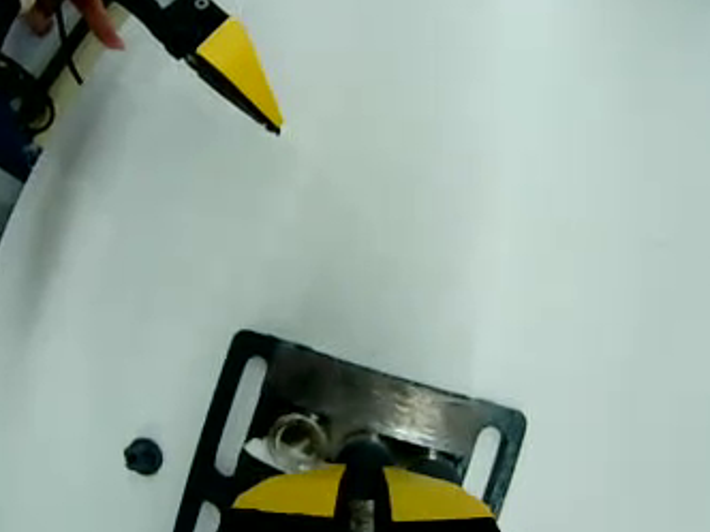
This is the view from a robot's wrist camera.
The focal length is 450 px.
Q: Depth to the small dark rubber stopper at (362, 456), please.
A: 121 millimetres
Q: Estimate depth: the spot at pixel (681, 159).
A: 219 millimetres
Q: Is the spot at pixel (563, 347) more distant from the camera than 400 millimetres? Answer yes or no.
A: no
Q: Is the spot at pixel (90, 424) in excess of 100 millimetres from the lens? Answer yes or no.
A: yes
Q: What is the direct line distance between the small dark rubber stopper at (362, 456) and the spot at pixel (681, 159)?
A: 250 millimetres
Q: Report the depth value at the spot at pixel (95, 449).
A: 190 millimetres
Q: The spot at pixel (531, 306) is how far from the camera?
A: 201 millimetres
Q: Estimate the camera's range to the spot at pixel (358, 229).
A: 216 millimetres
